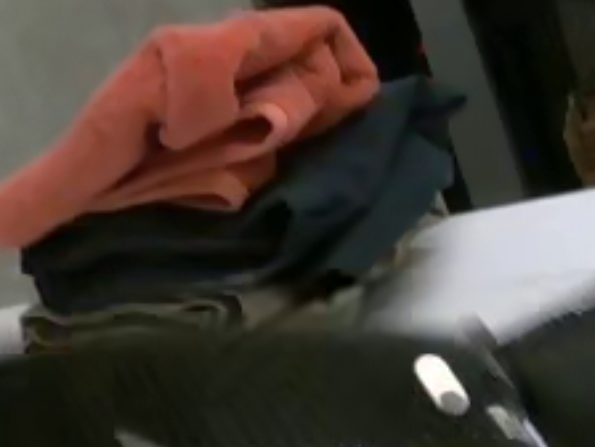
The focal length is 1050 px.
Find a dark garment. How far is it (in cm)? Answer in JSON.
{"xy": [359, 182], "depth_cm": 58.9}
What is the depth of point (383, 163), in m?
0.606
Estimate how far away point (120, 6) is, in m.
1.389
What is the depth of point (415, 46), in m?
1.936
